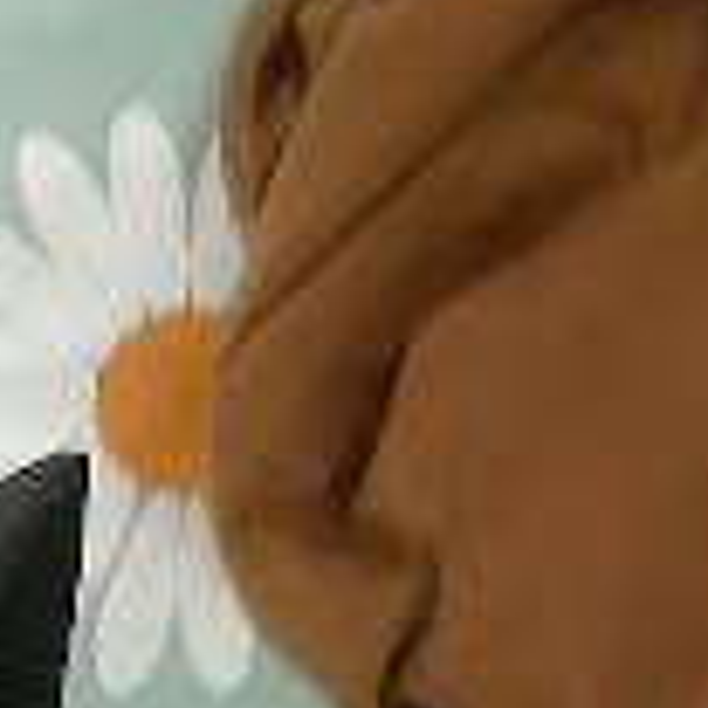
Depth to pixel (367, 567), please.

286 mm.

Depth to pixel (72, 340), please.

320 mm.

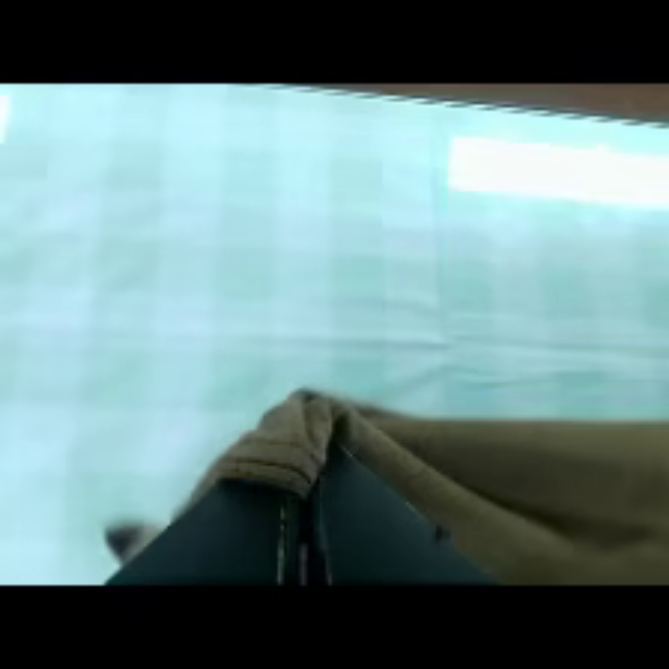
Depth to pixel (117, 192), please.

472 mm.

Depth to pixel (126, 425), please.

424 mm.

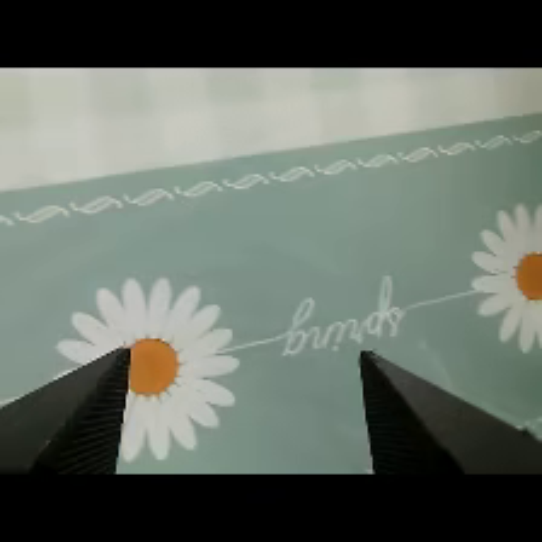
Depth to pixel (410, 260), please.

436 mm.

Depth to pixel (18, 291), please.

363 mm.

